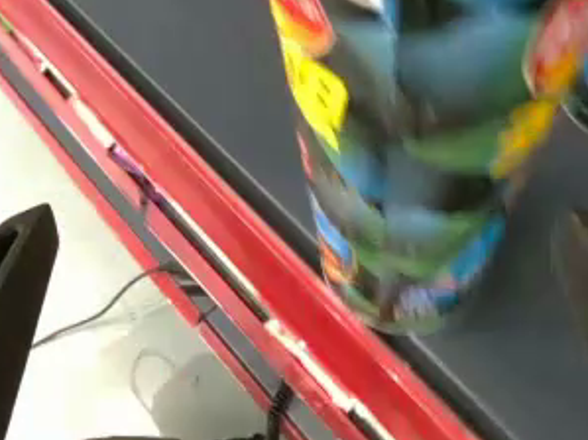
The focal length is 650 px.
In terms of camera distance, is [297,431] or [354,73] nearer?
[354,73]

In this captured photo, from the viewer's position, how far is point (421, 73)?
12.7 centimetres

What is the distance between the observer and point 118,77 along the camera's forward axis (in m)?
0.343

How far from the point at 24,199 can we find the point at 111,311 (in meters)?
0.307

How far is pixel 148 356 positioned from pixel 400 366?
1040 millimetres

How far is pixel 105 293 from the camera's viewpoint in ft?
3.996

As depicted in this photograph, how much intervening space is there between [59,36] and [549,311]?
1.000 ft

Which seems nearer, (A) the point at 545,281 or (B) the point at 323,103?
(B) the point at 323,103

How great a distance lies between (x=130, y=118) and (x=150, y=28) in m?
0.053

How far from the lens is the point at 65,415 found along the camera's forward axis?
1.210m

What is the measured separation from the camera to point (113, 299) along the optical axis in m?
1.228

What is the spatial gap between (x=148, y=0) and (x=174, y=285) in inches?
33.60

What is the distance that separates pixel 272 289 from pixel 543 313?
4.53 inches

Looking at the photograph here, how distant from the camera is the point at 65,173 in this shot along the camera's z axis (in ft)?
4.330

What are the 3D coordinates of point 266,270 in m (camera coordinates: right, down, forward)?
(-0.013, 0.024, 0.295)

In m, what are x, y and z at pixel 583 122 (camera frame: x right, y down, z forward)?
(0.123, -0.041, 0.286)

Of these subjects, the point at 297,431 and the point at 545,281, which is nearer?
the point at 545,281

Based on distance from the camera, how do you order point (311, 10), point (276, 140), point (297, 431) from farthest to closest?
point (297, 431)
point (276, 140)
point (311, 10)

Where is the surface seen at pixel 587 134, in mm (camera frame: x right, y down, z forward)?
(124, -36, 285)

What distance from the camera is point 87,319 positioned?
123.6 centimetres

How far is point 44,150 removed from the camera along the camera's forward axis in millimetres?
1352

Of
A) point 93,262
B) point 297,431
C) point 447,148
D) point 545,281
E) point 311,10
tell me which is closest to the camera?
point 311,10

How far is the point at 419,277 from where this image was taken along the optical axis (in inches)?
8.07
